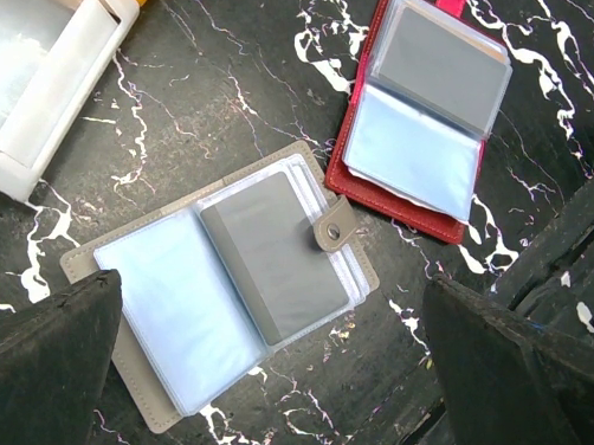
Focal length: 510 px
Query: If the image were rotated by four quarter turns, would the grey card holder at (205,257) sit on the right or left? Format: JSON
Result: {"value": "left"}
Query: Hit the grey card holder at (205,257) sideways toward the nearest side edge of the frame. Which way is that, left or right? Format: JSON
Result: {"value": "left"}
